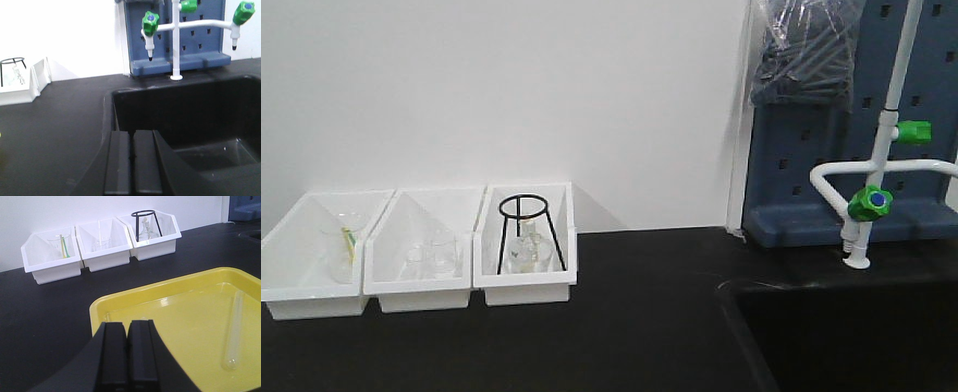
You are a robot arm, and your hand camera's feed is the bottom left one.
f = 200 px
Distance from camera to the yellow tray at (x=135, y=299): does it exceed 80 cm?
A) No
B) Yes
A
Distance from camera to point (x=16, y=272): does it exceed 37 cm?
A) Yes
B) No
A
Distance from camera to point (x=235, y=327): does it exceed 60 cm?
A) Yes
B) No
B
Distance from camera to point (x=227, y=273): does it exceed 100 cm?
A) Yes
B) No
B
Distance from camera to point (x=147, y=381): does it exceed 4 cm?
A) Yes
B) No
A
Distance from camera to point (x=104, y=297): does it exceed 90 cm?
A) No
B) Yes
A
